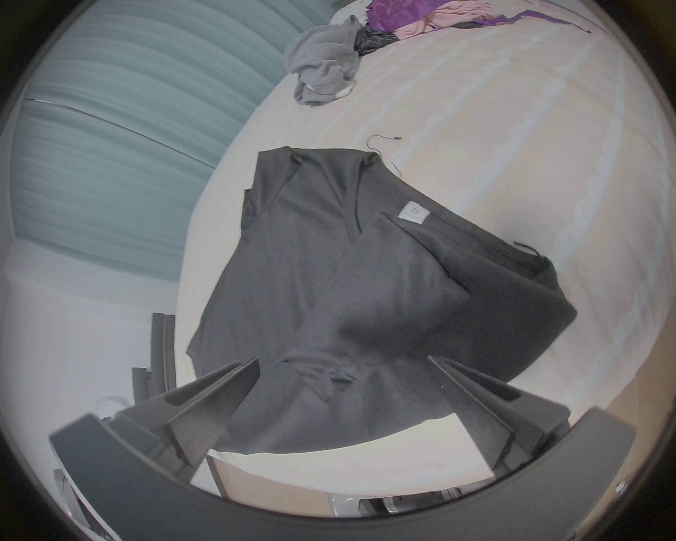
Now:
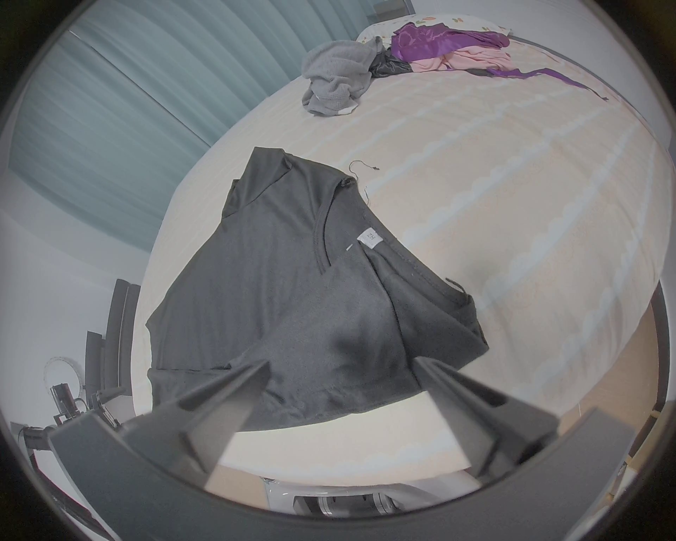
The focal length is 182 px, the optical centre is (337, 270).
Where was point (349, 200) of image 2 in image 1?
[378, 178]
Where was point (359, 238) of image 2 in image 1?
[401, 215]
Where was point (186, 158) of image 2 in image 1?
[194, 185]
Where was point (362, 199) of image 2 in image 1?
[392, 173]
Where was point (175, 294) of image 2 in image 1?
[209, 317]
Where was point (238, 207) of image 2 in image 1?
[255, 216]
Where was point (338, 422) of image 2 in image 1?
[414, 432]
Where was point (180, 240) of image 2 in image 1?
[205, 263]
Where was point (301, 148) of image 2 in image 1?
[307, 140]
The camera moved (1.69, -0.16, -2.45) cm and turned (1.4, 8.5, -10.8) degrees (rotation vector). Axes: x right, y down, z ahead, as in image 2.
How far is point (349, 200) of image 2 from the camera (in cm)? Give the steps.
In image 1: (378, 178)
Lens distortion: too large to triangulate
Depth by eye ~ 19.3 cm
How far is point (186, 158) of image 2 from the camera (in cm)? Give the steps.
In image 1: (194, 185)
Lens distortion: too large to triangulate
Depth by eye ~ 108.0 cm
